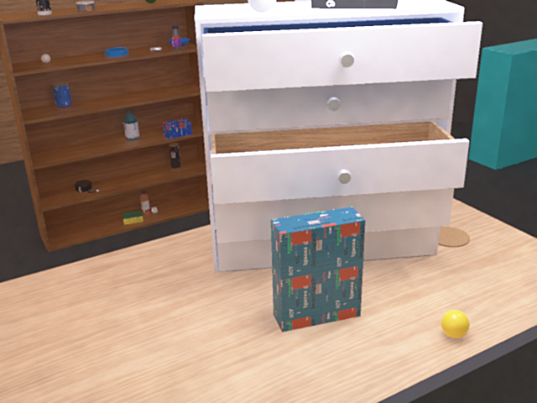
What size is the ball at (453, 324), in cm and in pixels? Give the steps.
Physical span ~ 5.0 cm
Edge pixels: (441, 324), (469, 324)
Span in the image = 469 - 441 = 28 px
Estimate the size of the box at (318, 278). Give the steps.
Physical span ~ 22.6 cm
Edge pixels: (317, 212), (320, 323)
Span in the image = sqrt((320 - 317)**2 + (323 - 212)**2) = 111 px
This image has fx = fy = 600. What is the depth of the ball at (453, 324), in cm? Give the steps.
Distance from the camera = focal length * physical span / span in the image = 600 * 5.0 / 28 = 107.1 cm
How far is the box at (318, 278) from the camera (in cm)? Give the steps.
Distance from the camera = focal length * physical span / span in the image = 600 * 22.6 / 111 = 122.2 cm
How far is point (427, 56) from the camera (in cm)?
109.5
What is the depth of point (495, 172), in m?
3.694
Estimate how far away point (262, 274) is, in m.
1.367
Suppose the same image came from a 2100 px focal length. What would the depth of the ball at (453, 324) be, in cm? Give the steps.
Distance from the camera = focal length * physical span / span in the image = 2100 * 5.0 / 28 = 375.0 cm
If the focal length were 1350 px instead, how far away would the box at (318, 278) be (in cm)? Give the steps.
Distance from the camera = focal length * physical span / span in the image = 1350 * 22.6 / 111 = 274.9 cm
